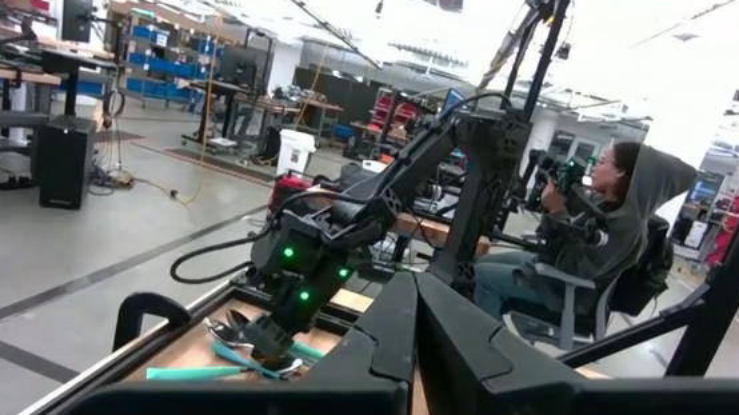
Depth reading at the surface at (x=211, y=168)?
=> 518 centimeters
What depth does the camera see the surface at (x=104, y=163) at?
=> 405 centimeters
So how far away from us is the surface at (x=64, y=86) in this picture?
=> 374 centimeters
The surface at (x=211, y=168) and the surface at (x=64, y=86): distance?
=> 171 centimeters
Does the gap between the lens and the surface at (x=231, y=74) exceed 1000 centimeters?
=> no
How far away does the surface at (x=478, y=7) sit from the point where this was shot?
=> 486 centimeters
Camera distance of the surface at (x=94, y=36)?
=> 404 centimeters
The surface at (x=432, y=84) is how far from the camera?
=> 523 centimeters
